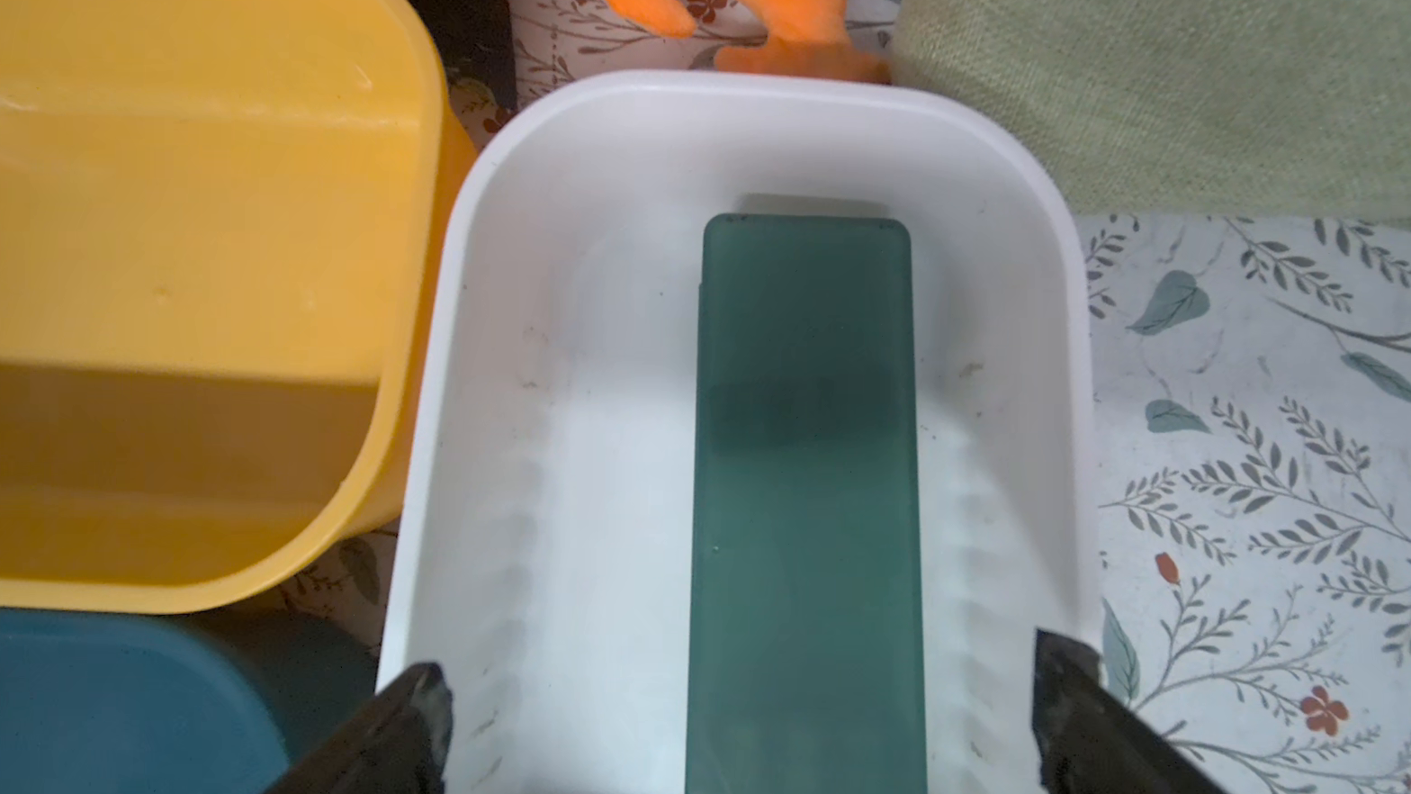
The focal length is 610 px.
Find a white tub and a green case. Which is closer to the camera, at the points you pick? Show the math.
White tub: at (543, 561), depth ≈ 20.1 cm
Green case: at (806, 789), depth ≈ 16.0 cm
Depths: 16.0 < 20.1
Closer: green case
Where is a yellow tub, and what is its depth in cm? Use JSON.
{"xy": [176, 145], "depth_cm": 22.4}
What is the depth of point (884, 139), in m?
0.170
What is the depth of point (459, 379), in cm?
15.9
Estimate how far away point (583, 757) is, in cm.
19.2
